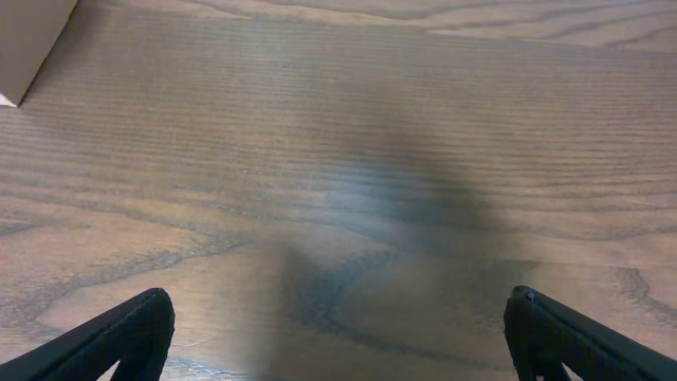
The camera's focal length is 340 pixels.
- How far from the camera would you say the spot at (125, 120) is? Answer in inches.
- Approx. 8.6 in
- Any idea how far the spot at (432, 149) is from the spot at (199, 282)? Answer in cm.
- Approx. 15.6 cm
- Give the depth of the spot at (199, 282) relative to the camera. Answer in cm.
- Approx. 17.4 cm
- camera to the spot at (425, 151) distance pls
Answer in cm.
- Approx. 21.7 cm
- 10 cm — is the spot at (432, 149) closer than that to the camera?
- No
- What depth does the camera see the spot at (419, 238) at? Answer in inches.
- Approx. 7.5 in
